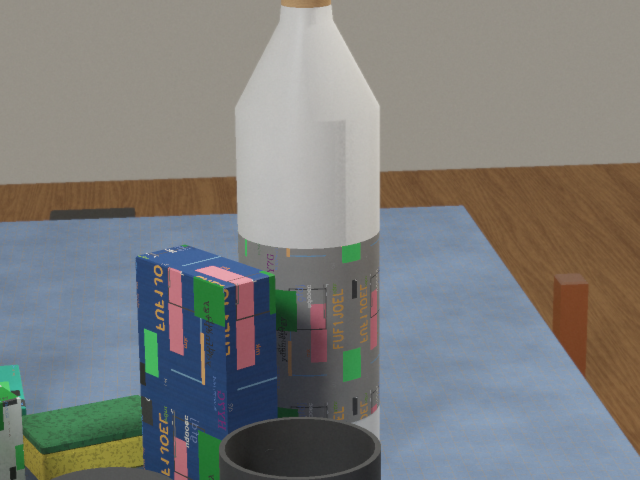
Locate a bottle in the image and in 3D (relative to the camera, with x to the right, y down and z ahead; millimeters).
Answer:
(314, 214), at (-3, -15, 1066)

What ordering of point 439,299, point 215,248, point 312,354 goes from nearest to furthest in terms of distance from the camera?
point 312,354 < point 439,299 < point 215,248

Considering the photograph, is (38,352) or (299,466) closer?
(299,466)

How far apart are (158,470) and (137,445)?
0.250ft

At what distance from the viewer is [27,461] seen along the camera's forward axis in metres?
1.14

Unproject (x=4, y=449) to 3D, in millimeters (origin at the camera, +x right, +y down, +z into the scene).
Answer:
(-189, 125, 1072)

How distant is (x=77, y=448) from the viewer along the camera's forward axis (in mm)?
1124

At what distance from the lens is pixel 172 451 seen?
1.05m

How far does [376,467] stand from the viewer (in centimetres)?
90.4

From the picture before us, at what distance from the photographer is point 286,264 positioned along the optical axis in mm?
1077

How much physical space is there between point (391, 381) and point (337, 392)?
198mm

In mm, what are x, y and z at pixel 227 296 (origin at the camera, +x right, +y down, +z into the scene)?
(-51, 31, 987)

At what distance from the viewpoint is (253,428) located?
3.101 ft

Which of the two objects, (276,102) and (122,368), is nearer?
(276,102)

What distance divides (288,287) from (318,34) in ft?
0.50

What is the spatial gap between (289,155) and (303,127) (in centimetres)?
1.9

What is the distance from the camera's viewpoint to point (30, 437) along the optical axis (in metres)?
1.13

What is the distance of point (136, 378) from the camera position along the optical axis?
1.30m
